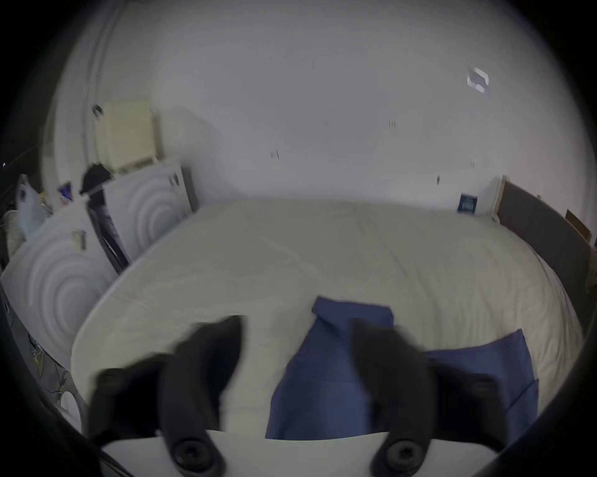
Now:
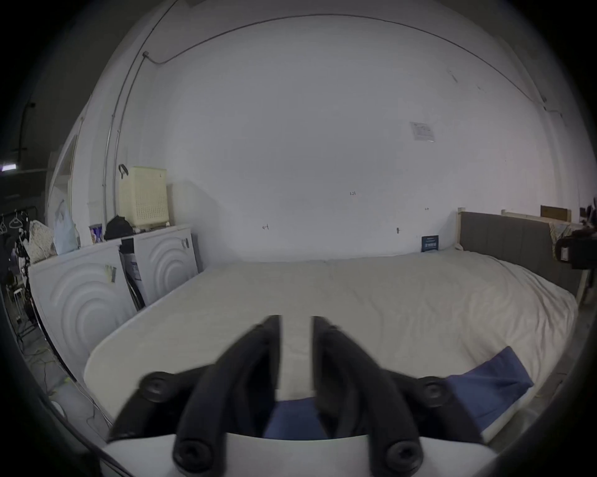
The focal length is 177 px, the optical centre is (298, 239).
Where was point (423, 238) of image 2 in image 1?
[462, 197]
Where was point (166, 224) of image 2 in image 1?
[152, 160]
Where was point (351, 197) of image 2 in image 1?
[389, 127]
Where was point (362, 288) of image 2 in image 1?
[405, 254]
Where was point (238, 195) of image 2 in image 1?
[239, 115]
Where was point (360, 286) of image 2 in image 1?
[402, 250]
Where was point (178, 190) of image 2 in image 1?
[166, 119]
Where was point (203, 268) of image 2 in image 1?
[198, 205]
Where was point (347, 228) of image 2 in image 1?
[380, 165]
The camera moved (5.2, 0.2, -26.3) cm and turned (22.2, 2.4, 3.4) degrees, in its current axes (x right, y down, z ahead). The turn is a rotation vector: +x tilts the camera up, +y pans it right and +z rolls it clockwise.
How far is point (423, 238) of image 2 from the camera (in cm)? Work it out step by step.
In image 1: (462, 197)
Lens distortion: too large to triangulate
Estimated depth ≈ 117.8 cm
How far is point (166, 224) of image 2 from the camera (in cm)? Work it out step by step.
In image 1: (152, 160)
Lens distortion: too large to triangulate
Estimated depth ≈ 121.3 cm
